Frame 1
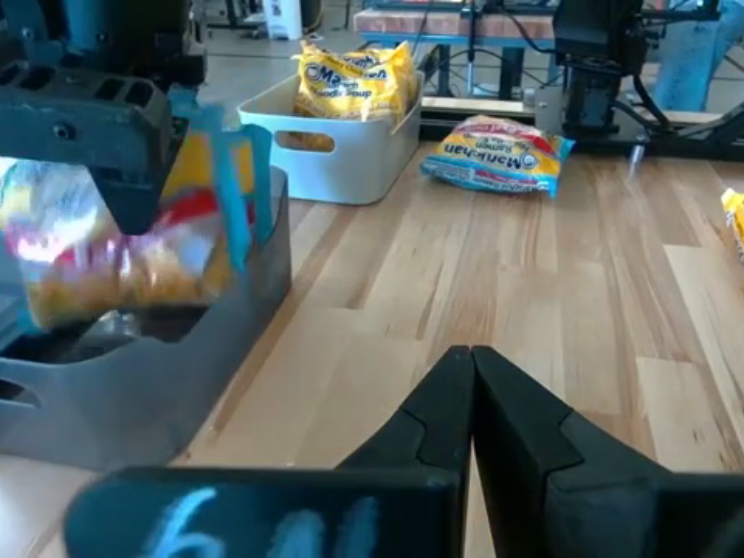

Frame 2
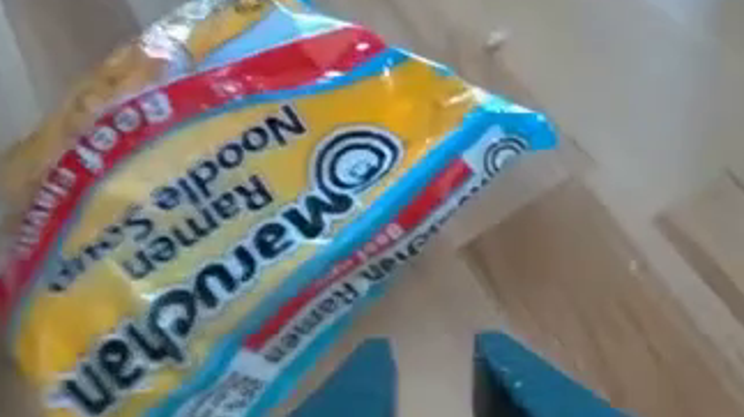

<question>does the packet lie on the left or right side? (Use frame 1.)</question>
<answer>Right</answer>
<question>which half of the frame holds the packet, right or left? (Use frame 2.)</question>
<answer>Left</answer>
